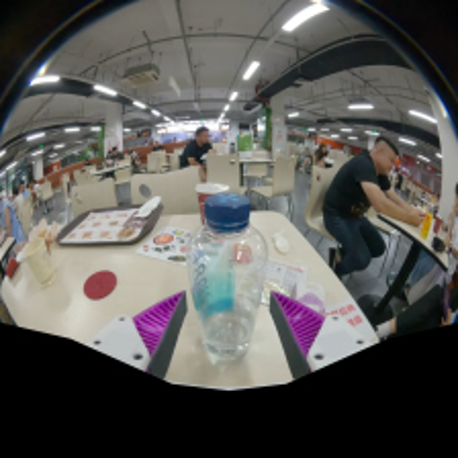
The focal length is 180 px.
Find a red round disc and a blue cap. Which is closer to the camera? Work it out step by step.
Red round disc: pixel (99, 285), depth ≈ 28.4 cm
Blue cap: pixel (225, 213), depth ≈ 11.4 cm
Comparison: 11.4 < 28.4
Closer: blue cap
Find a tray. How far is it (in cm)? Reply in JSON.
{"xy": [154, 215], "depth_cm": 52.8}
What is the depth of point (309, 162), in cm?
524.6
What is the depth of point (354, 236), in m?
0.92
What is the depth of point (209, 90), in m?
5.12
